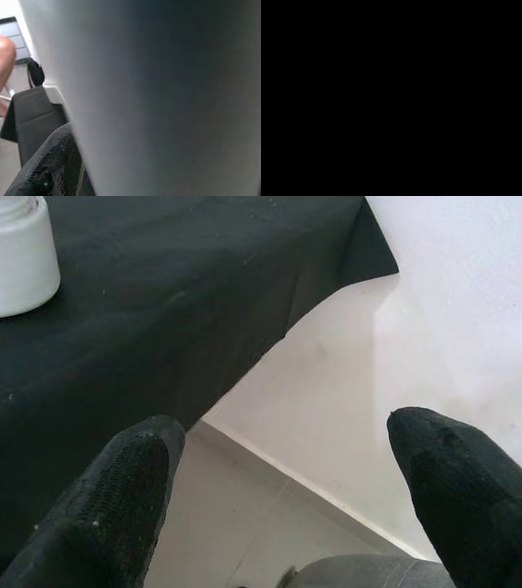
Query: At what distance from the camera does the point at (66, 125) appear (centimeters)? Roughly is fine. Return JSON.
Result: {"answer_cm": 8}
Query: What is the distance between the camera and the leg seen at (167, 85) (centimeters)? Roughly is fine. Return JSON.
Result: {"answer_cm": 5}
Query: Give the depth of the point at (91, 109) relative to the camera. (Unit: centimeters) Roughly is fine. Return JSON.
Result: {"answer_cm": 6}
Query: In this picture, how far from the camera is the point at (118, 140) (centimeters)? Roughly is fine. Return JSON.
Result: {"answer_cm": 6}
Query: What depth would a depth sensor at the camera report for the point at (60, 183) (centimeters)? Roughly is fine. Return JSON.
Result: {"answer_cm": 6}
